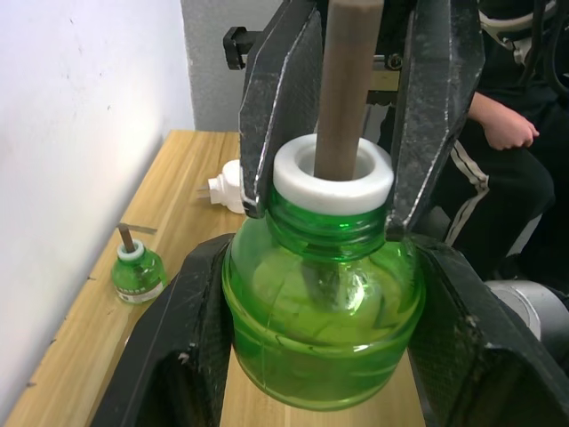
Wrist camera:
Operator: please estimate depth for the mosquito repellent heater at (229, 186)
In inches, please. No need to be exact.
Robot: 16
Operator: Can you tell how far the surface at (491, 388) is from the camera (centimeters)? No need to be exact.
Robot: 6
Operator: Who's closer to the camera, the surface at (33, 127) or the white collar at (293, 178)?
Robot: white collar at (293, 178)
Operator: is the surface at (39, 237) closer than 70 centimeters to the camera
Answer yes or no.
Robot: yes
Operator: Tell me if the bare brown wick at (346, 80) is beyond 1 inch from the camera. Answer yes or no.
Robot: yes
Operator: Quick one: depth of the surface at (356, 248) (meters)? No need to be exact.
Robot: 0.06
